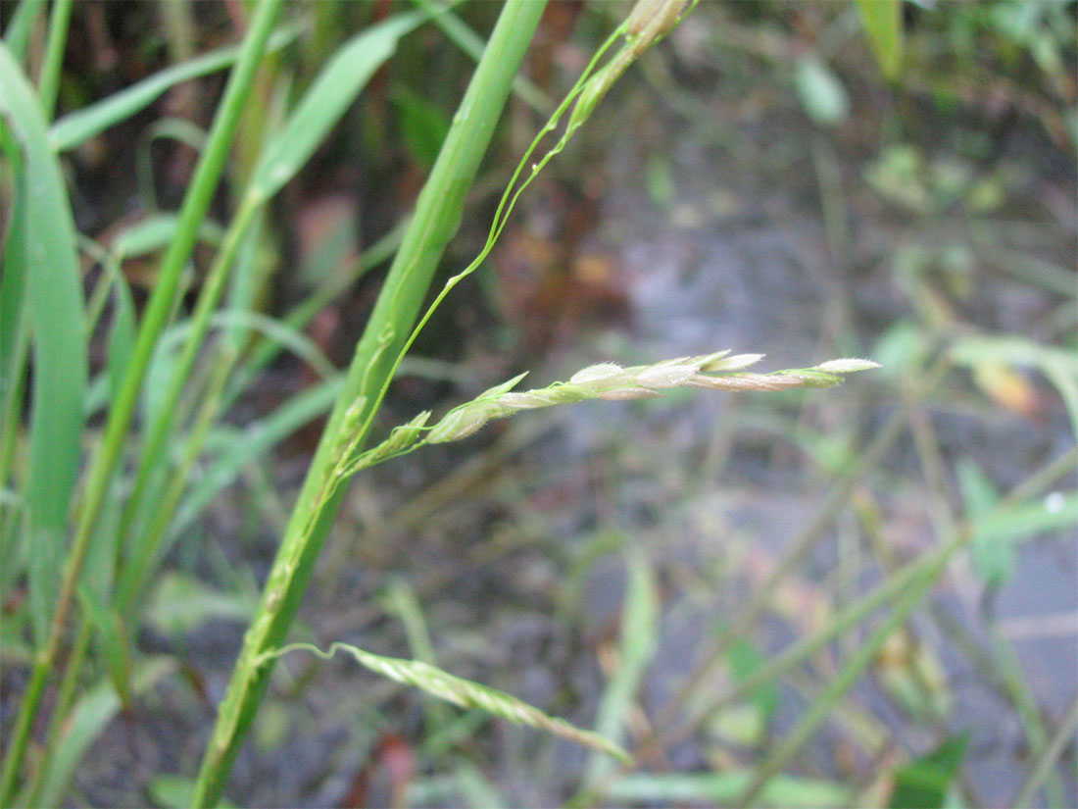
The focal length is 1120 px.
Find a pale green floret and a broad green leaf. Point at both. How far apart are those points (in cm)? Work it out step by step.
Pale green floret: at (847, 366), depth ≈ 8.1 cm
Broad green leaf: at (146, 95), depth ≈ 15.7 cm
Difference in the image plane ≈ 8.8 cm
Depth difference = 15.7 − 8.1 = 7.6 cm
Distance = √(difference in the image plane² + depth difference²) = √(8.8² + 7.6²) = 11.6 cm
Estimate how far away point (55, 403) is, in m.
0.13
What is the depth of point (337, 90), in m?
0.16
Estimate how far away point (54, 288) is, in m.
0.13
